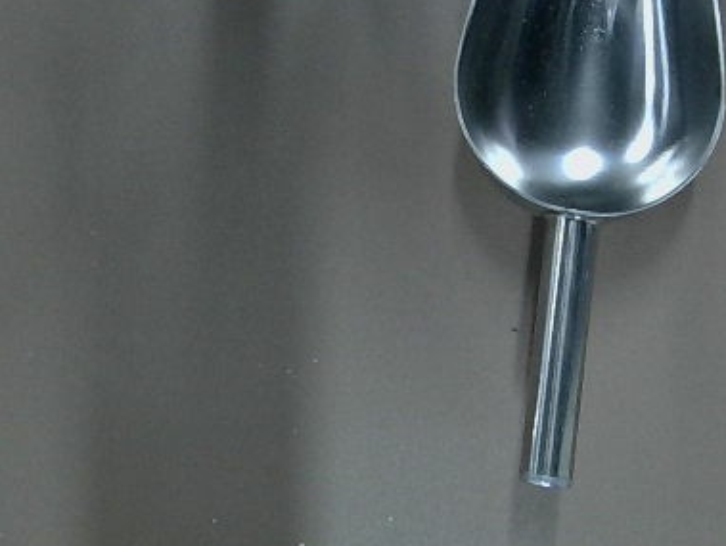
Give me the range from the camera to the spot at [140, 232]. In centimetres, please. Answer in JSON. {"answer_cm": 36.1}
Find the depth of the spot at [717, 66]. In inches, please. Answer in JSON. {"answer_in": 12.1}
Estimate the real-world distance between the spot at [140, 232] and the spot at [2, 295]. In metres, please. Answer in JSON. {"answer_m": 0.059}
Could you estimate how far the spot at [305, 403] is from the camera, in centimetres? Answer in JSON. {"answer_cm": 35.6}
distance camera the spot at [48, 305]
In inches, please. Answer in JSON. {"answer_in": 14.3}
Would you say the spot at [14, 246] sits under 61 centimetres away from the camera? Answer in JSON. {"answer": true}
